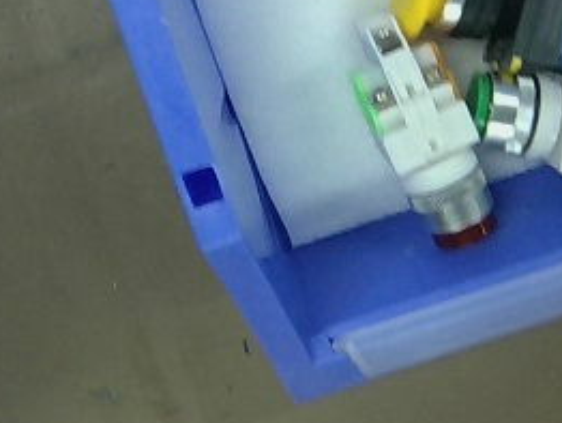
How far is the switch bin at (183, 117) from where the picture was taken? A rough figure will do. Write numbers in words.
Twenty-five centimetres
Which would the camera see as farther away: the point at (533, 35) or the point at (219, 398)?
The point at (219, 398)
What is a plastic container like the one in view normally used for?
It is normally used for storing and sorting small parts.
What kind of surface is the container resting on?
It is resting on a plain, dull grey-brown surface.
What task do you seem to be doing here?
Picking parts from a bin
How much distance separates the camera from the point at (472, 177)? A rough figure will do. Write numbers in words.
Thirty-four centimetres
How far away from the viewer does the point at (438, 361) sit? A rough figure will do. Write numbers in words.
Forty-two centimetres
